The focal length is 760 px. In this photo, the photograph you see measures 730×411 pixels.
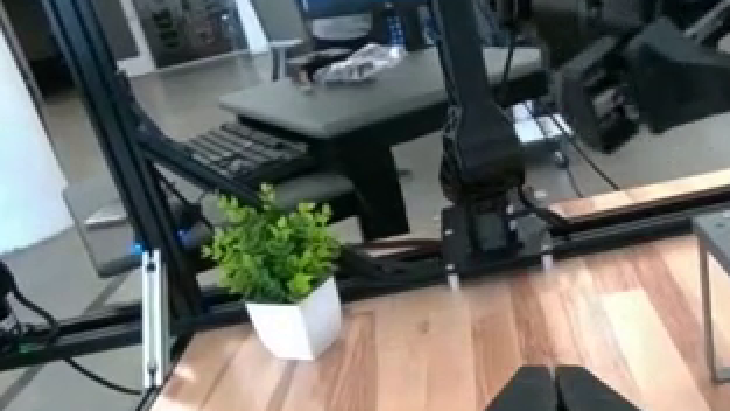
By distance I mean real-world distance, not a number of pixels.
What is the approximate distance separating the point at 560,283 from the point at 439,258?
16.1 centimetres

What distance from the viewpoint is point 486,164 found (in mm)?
804

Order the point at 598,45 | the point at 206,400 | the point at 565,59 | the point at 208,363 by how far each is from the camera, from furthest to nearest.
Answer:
the point at 208,363 > the point at 206,400 > the point at 565,59 > the point at 598,45

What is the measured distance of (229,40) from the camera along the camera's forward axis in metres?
4.950

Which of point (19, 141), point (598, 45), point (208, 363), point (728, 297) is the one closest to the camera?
point (598, 45)

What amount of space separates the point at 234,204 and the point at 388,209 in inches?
16.97

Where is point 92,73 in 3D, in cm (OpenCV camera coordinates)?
(-26.8, -13.0, 82.1)

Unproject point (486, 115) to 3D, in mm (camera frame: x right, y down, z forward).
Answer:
(128, -93, 793)

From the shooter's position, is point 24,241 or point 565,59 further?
point 24,241

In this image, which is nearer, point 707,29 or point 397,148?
point 707,29

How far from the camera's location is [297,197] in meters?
1.142

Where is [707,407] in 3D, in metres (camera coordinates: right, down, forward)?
(0.258, 0.151, 0.531)

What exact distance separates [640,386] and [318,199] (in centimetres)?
64.2

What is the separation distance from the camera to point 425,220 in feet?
3.866

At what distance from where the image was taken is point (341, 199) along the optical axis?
114.6 cm

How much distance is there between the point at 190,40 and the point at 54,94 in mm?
893

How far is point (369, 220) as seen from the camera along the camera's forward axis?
1171mm

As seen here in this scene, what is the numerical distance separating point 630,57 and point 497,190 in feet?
1.489

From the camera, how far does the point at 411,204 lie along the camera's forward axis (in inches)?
46.30

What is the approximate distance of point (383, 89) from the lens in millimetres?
1284

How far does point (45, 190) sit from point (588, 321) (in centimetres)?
392.6

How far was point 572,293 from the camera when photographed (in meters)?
0.761

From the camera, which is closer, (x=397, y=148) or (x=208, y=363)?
(x=208, y=363)
